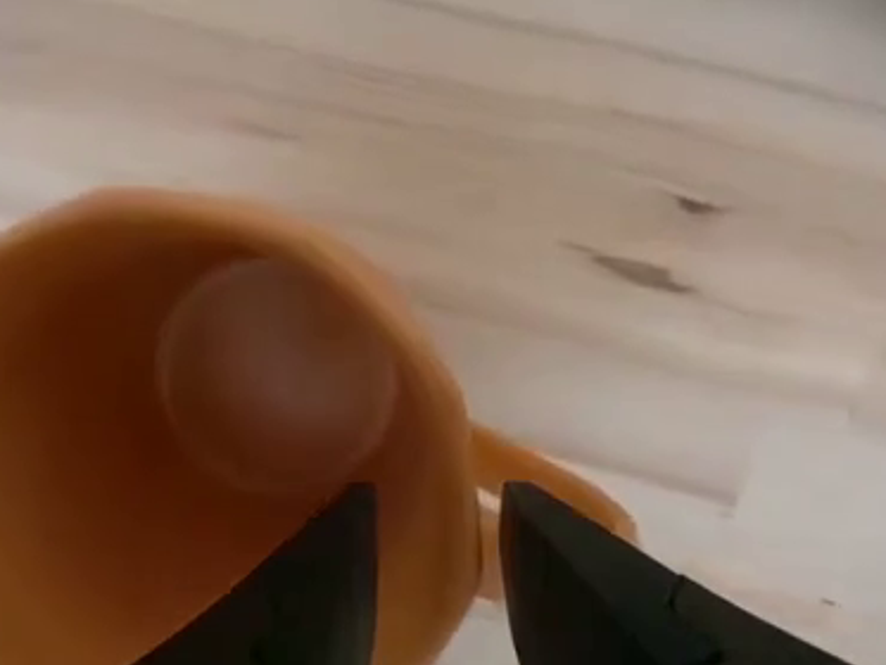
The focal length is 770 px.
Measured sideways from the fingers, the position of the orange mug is 6 centimetres to the left.
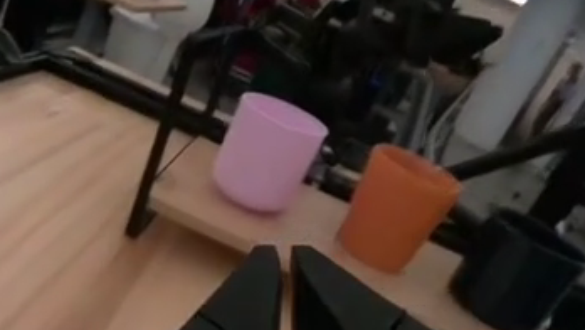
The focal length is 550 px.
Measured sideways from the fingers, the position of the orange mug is 14 centimetres to the right.
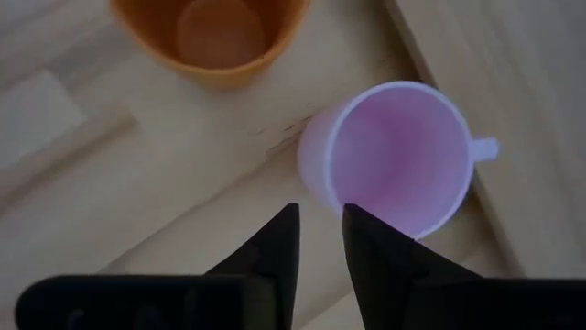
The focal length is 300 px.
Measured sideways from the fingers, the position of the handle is 14 centimetres to the right.
